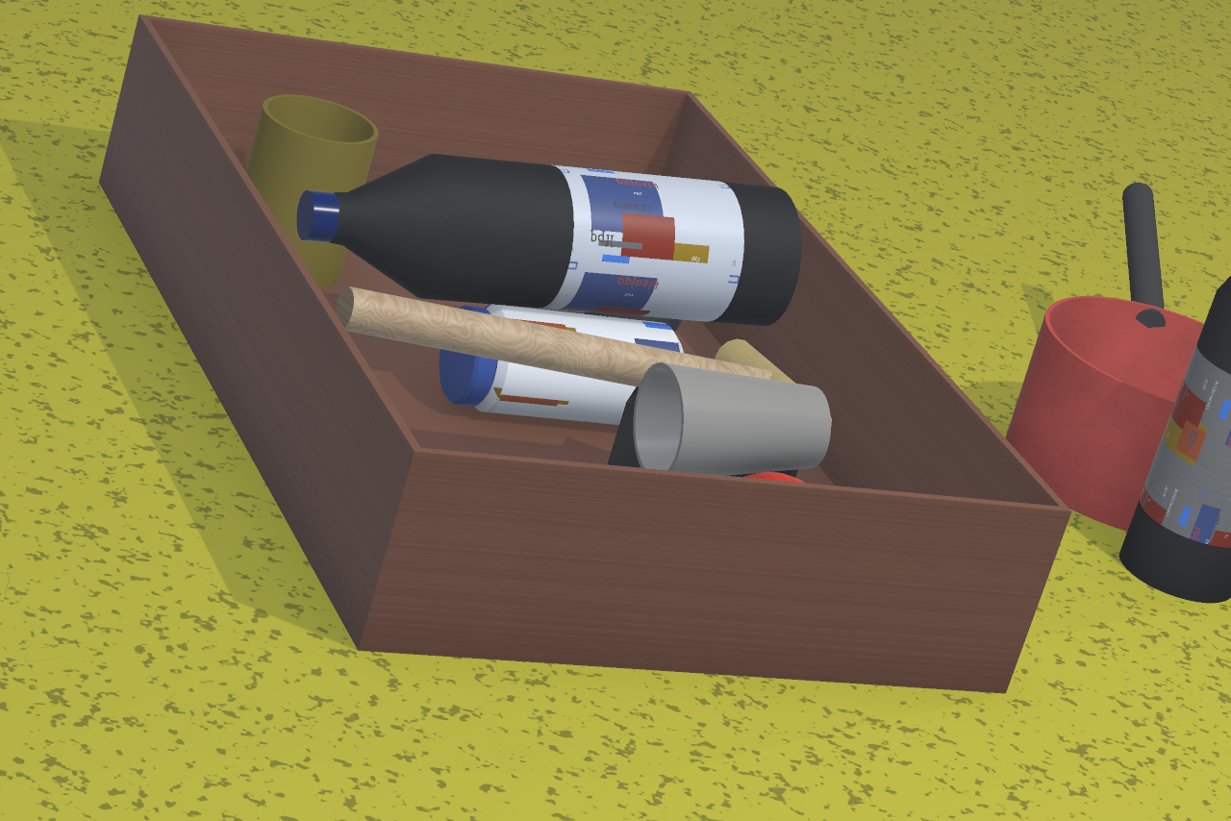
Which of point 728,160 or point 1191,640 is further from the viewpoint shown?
point 728,160

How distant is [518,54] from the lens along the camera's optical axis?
296.4 cm

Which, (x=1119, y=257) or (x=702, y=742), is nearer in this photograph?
(x=702, y=742)

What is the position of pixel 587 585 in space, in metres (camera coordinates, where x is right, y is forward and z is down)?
(-0.015, 2.024, 0.094)

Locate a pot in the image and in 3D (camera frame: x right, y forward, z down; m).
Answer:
(1092,409), at (0.305, 2.413, -0.001)

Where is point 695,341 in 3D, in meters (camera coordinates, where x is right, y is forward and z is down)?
(0.054, 2.512, -0.046)

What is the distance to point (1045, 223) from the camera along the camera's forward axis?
2.946 metres

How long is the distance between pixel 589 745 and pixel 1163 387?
73.3 centimetres

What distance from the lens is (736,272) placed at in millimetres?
2320

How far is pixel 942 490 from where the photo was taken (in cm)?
223.8

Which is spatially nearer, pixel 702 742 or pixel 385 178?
pixel 702 742

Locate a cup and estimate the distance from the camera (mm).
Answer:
(727,422), 2131 mm

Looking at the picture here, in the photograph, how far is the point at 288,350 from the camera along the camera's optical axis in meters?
2.130

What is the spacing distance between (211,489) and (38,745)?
1.075 ft

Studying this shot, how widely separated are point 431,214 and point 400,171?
1.58 inches

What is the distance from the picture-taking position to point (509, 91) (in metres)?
2.552

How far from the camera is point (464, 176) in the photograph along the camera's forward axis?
225.4 centimetres

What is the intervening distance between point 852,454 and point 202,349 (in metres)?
0.408

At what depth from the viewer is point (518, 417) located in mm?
2318
